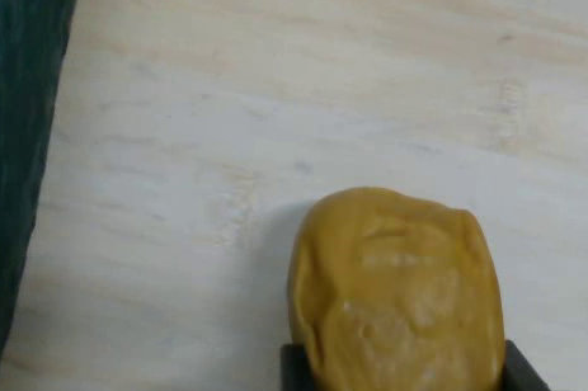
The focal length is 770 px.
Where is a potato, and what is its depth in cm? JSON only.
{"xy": [400, 337], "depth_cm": 17.2}
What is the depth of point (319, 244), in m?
0.183
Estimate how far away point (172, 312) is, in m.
0.212
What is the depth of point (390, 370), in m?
0.170
